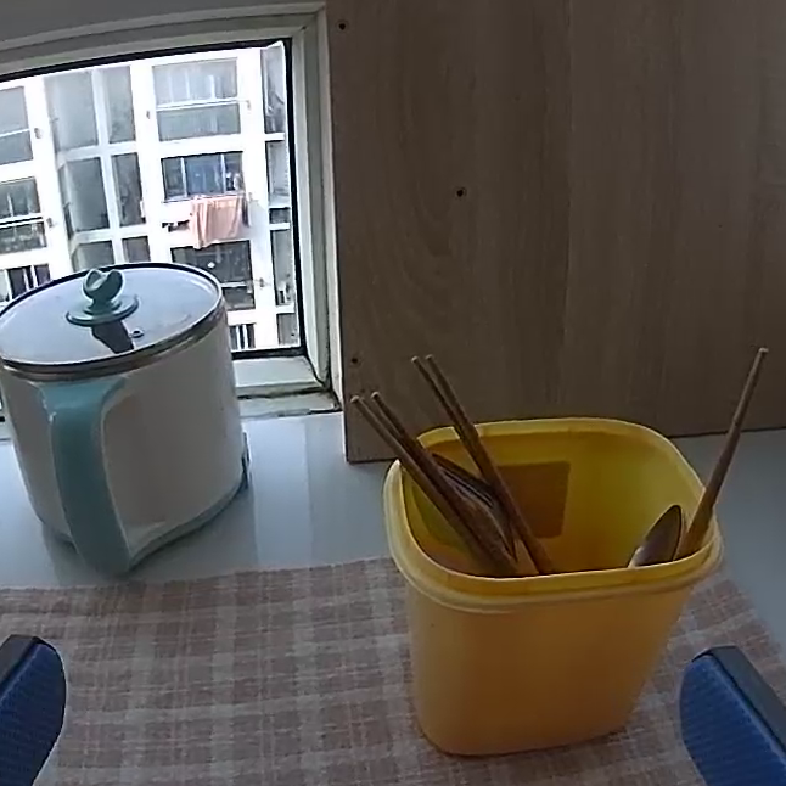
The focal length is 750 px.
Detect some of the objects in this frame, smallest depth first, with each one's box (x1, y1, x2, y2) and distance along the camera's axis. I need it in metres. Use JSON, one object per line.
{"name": "yellow plastic bin", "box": [384, 419, 722, 756], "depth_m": 0.304}
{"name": "metal spoon", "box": [627, 504, 684, 567], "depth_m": 0.339}
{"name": "wooden chopstick", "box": [352, 393, 520, 576], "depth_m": 0.347}

